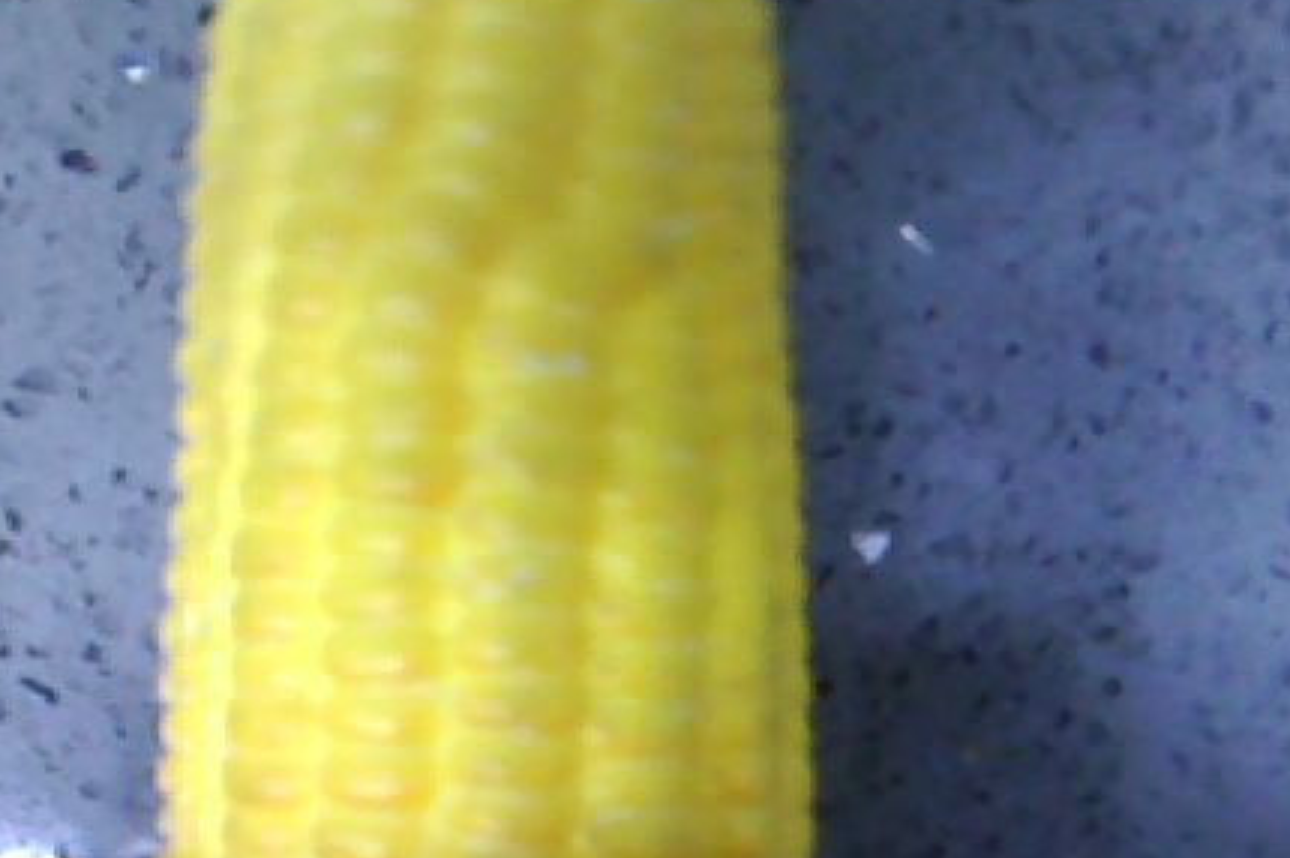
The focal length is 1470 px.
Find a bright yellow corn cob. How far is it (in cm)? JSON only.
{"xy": [490, 787], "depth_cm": 9.0}
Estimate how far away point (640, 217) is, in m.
0.10
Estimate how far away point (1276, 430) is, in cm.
14.5
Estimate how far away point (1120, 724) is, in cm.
14.6
